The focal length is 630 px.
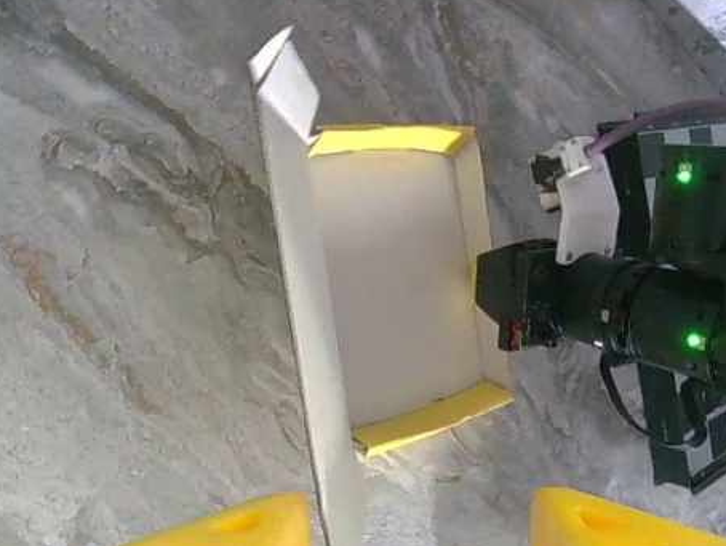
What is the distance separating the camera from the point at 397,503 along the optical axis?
1.464 feet

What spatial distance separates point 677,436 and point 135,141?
51.7 cm

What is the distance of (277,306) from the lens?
409 millimetres

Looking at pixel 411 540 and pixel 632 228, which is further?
pixel 632 228

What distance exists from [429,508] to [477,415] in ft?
0.261

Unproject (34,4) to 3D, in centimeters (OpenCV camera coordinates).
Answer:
(-17.5, -14.4, 34.9)

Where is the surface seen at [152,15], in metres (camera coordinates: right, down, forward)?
(-0.123, -0.151, 0.379)

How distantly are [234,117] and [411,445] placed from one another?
0.844ft

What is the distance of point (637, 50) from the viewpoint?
0.611 meters

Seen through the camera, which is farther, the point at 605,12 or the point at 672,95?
the point at 672,95

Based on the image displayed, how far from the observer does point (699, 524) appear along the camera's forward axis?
62.6 cm

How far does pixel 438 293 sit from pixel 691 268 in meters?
0.190

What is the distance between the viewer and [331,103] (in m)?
0.436

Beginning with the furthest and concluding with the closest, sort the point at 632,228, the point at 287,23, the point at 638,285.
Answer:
the point at 632,228 → the point at 287,23 → the point at 638,285

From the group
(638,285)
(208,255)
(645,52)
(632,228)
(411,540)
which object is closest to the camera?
(638,285)

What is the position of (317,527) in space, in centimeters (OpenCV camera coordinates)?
(-3.0, 16.9, 41.4)

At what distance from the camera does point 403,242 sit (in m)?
0.452

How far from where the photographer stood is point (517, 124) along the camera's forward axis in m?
0.523

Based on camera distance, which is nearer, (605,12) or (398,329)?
(398,329)

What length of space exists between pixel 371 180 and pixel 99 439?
9.25 inches

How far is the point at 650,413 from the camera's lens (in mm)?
582

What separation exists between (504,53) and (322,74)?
17.5cm

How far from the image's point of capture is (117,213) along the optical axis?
364 millimetres
